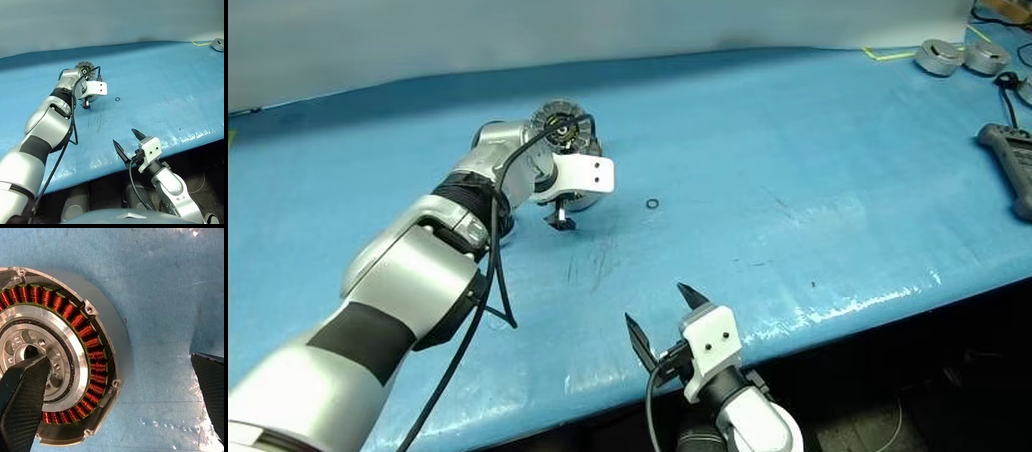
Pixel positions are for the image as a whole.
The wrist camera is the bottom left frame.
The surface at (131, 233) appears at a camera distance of 103 millimeters.
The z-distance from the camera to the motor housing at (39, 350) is 108 millimeters.
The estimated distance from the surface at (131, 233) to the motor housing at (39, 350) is 75 millimeters.
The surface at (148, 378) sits 123 millimeters from the camera.
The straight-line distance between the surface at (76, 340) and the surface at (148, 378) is 52 millimeters.
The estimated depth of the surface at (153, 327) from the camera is 113 millimeters.
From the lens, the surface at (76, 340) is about 96 millimeters away.
